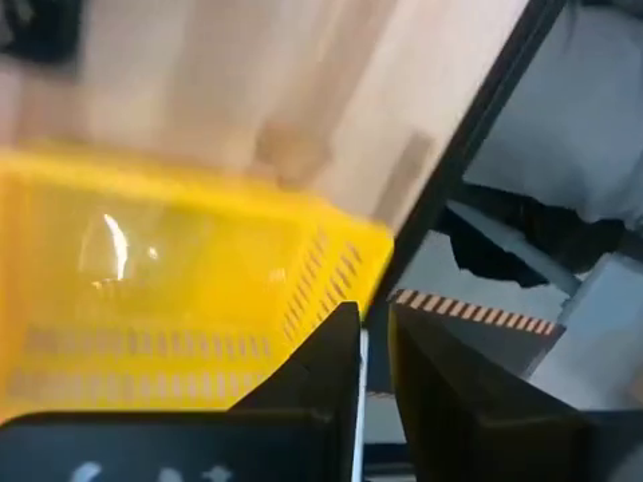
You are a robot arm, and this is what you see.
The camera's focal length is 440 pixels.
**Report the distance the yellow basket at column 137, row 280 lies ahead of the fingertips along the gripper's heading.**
11.8 centimetres.

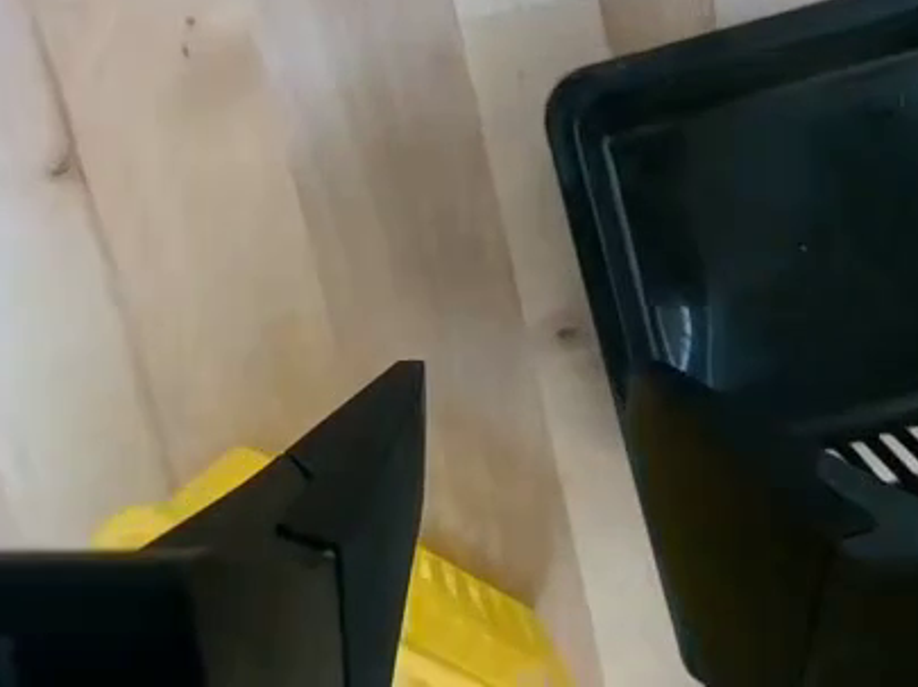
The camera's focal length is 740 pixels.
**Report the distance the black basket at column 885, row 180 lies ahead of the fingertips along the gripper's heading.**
6.4 centimetres.

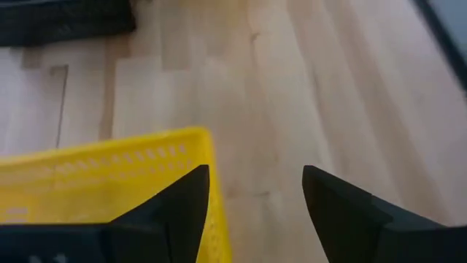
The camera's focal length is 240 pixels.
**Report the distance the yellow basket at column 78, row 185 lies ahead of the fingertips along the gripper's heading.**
4.1 centimetres.

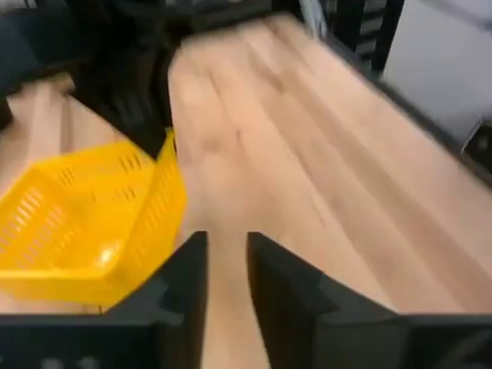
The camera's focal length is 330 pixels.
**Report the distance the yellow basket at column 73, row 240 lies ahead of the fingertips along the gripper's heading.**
18.2 centimetres.

